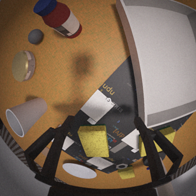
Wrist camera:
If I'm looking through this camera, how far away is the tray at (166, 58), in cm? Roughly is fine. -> Roughly 14 centimeters from the viewpoint.
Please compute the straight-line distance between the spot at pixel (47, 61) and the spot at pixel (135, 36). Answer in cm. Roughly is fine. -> It comes to 20 centimeters.
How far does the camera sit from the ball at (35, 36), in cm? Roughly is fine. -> Close to 14 centimeters.
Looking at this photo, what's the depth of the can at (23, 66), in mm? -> 158 millimeters from the camera.
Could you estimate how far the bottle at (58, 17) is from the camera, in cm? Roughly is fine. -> 8 centimeters or so.
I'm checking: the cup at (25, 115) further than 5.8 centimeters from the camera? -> yes
